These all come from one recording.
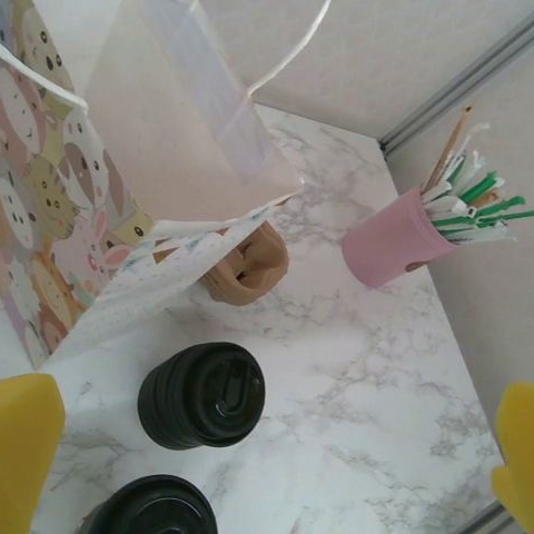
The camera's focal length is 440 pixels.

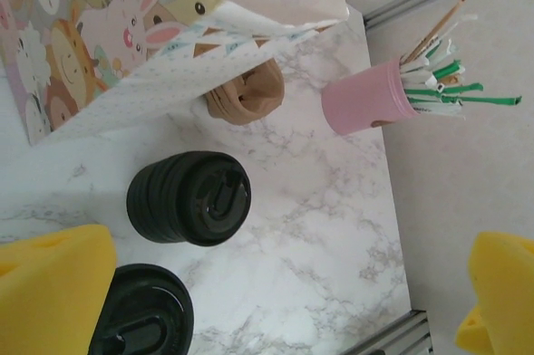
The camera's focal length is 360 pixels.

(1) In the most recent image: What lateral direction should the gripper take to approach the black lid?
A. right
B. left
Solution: B.
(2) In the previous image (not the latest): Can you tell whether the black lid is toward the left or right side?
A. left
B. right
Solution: A.
